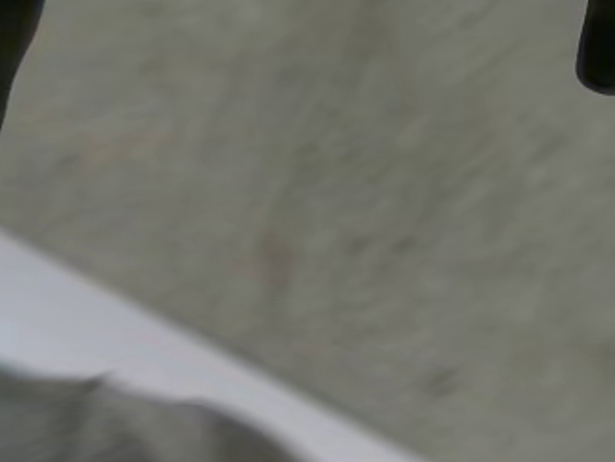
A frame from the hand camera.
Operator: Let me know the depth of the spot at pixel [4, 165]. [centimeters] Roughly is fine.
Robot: Approximately 81cm
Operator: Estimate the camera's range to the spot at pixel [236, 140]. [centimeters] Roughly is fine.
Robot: Approximately 71cm
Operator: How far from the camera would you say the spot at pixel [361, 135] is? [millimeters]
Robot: Approximately 659mm
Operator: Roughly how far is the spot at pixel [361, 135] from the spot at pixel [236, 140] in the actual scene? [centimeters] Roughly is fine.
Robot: Approximately 12cm
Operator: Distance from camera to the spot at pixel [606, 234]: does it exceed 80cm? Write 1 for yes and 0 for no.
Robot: 0
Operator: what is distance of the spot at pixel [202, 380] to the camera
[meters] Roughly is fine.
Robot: Approximately 0.64m
